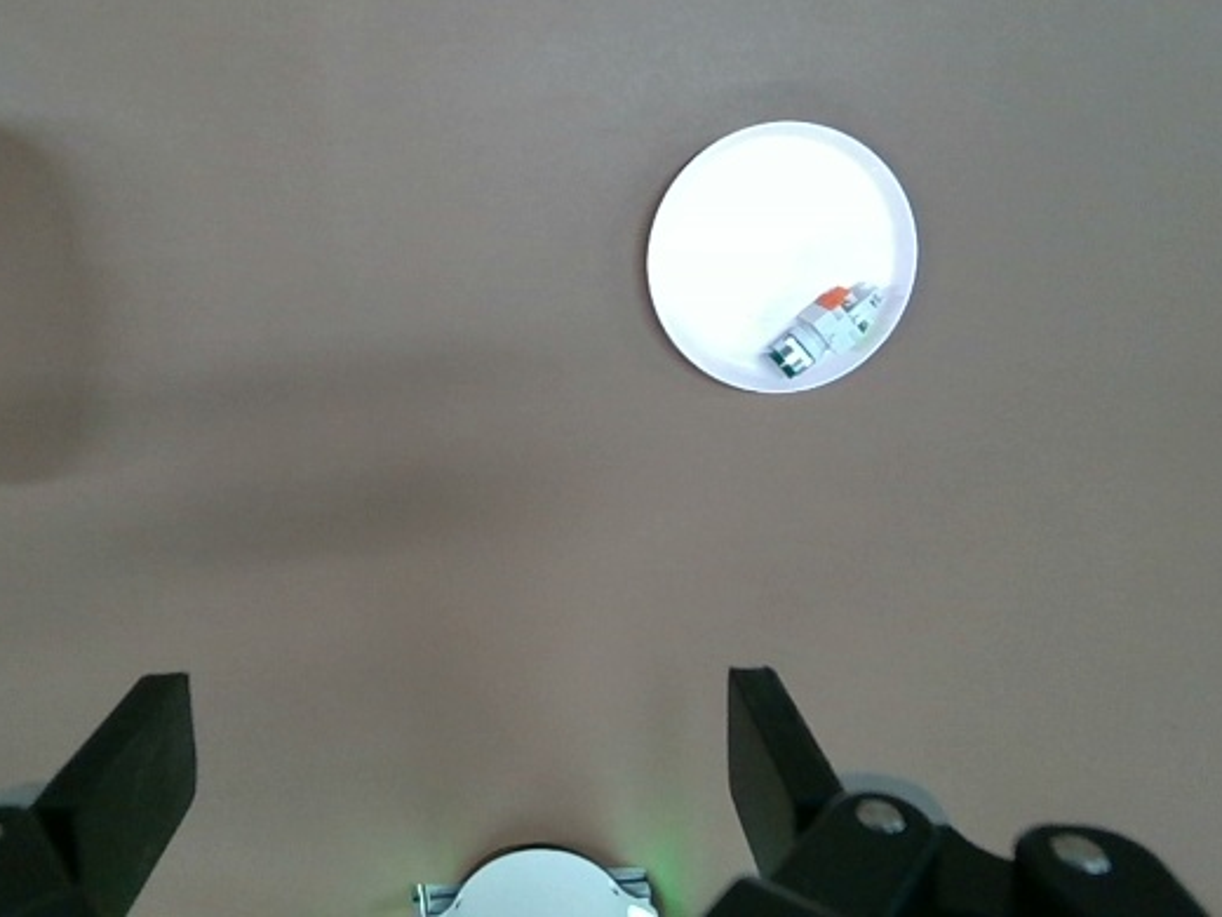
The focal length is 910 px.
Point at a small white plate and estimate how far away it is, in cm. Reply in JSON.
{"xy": [783, 212], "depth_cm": 62.4}
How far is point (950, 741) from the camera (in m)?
0.701
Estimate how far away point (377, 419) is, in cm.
65.1
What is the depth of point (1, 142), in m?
0.616
